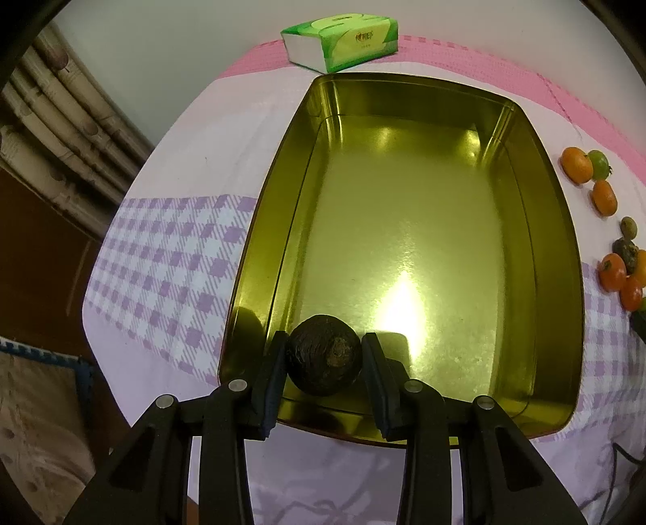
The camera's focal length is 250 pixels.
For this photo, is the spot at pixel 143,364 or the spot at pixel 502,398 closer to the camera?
The spot at pixel 502,398

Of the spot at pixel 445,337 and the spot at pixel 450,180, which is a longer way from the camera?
The spot at pixel 450,180

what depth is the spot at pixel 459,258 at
Roughly 6 inches

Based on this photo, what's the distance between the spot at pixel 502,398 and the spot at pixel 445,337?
Roughly 2 inches

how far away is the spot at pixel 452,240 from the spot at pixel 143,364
Roughly 10 inches

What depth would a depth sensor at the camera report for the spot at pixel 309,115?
Roughly 6 inches

